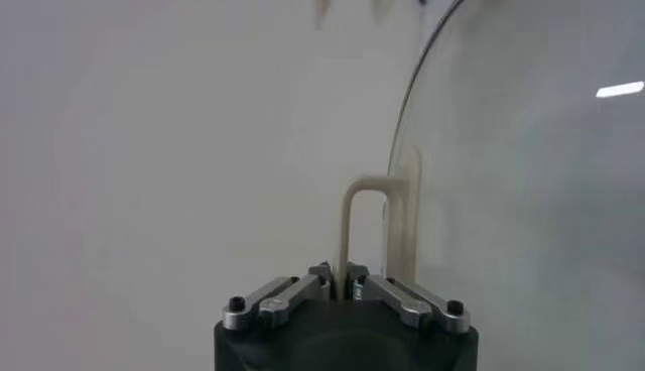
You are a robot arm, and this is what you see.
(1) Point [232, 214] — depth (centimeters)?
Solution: 61.8 centimeters
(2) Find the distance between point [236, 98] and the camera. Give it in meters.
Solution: 0.601 meters
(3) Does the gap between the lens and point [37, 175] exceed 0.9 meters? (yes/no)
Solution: no
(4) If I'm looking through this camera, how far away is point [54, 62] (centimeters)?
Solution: 60.2 centimeters
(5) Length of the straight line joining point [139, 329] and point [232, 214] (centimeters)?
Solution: 29.4 centimeters
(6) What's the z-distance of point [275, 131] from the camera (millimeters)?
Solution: 605 millimeters
